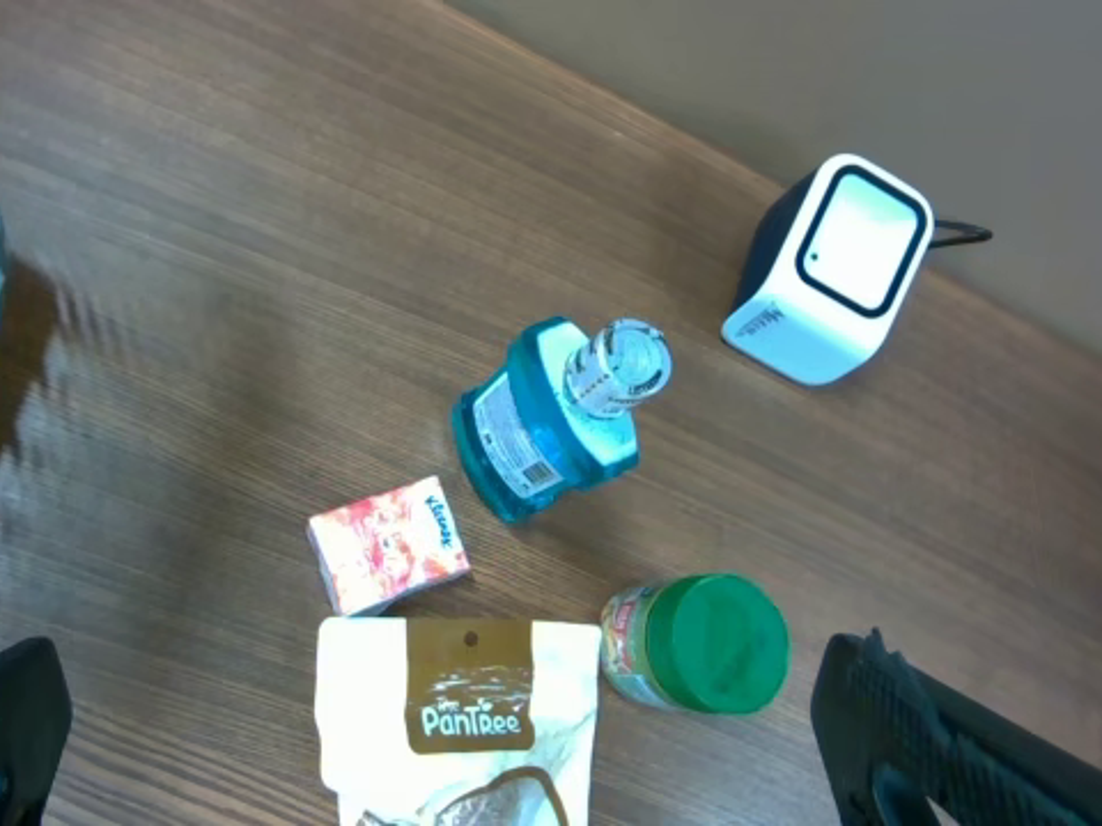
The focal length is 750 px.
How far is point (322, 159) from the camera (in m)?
0.472
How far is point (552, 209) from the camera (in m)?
0.507
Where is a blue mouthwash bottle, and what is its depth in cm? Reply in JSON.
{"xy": [542, 421], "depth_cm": 32.3}
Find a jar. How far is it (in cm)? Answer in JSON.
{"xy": [696, 634], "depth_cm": 35.2}
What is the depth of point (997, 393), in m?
0.567
